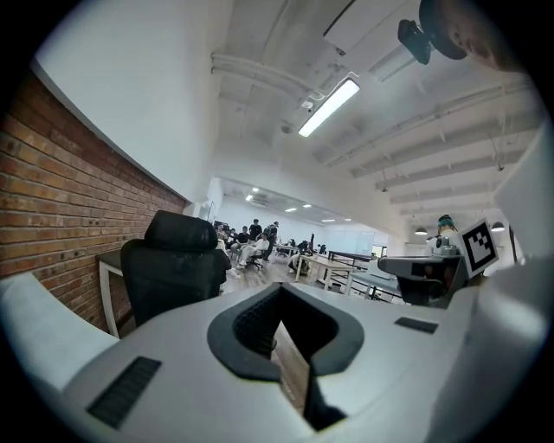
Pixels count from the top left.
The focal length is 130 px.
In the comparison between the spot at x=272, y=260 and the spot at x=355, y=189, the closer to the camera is the spot at x=355, y=189.
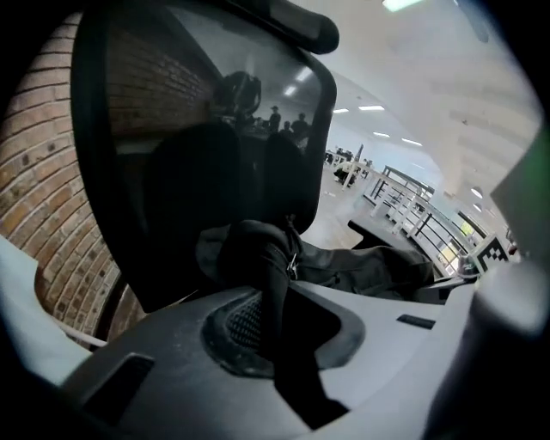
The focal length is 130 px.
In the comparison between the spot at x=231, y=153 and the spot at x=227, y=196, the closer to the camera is the spot at x=231, y=153.
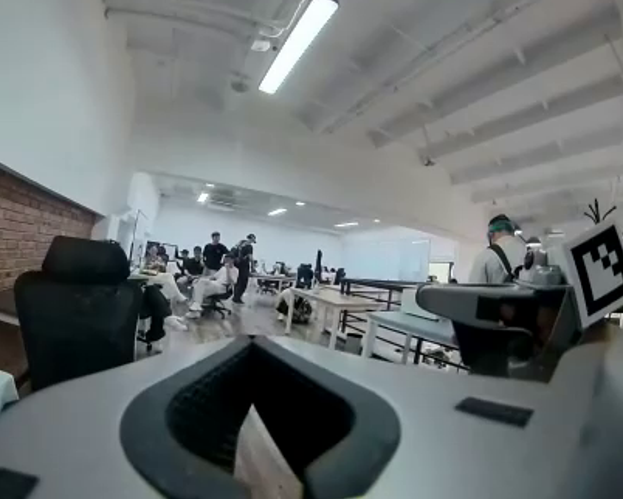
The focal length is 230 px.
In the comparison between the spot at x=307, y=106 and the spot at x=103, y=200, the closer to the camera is the spot at x=103, y=200.
